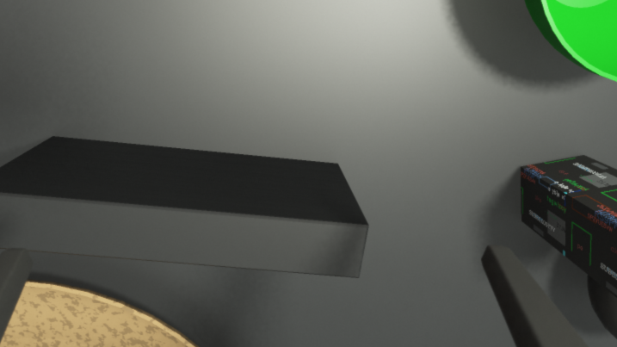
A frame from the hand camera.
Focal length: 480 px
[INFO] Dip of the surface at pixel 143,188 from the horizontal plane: 90°
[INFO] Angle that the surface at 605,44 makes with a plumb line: 34°
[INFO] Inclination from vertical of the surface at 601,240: 0°
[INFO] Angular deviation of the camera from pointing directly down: 19°
